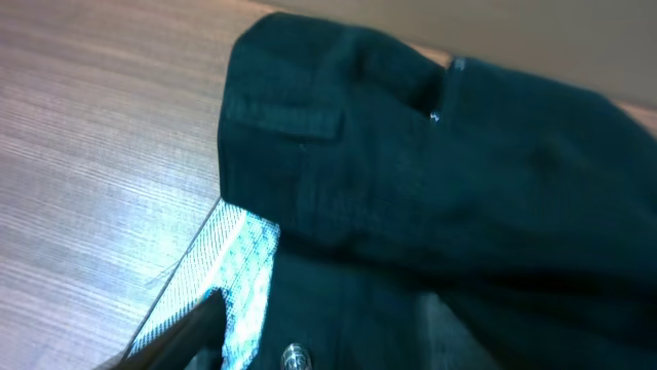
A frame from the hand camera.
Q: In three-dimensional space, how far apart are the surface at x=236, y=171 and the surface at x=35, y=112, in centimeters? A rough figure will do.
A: Close to 18 centimeters.
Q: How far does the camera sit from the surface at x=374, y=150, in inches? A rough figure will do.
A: 7 inches.
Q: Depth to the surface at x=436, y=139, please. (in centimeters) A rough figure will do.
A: I'd estimate 18 centimeters.
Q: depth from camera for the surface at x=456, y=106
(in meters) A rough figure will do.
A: It's roughly 0.19 meters from the lens.
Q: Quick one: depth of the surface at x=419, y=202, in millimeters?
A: Roughly 162 millimeters from the viewpoint.
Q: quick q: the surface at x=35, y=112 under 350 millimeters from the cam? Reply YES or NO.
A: YES
